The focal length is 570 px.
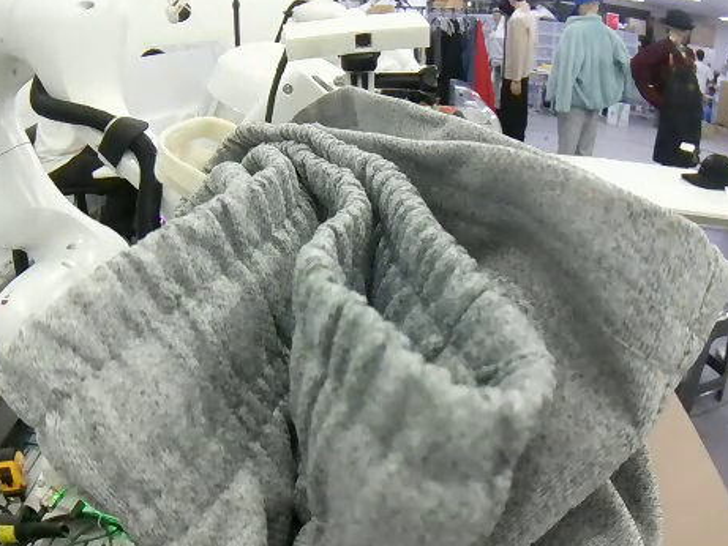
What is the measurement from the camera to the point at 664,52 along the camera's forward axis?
326.2cm

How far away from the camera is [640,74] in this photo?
3.40 metres

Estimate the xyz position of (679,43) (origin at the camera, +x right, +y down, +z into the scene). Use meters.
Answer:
(2.127, -1.612, 3.280)

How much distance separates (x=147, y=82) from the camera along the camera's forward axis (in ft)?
6.74

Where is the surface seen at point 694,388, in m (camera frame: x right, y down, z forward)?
(1.304, 0.435, 1.967)

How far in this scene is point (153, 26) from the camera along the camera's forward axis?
2.43 meters

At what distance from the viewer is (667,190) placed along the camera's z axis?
5.937 ft

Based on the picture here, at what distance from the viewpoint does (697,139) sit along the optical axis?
11.170 feet

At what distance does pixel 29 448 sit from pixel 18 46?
0.67m

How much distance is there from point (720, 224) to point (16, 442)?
78.21 inches

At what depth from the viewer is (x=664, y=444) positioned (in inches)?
26.48

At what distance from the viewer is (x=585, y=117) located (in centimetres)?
354.0

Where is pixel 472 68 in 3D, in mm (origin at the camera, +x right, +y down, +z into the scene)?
(746, -1429, 3767)

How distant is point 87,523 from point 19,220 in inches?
16.83

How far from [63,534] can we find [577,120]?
371.4 cm

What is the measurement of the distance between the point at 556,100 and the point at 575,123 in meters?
0.21

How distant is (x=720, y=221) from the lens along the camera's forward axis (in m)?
1.61

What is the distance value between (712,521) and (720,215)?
4.563 feet
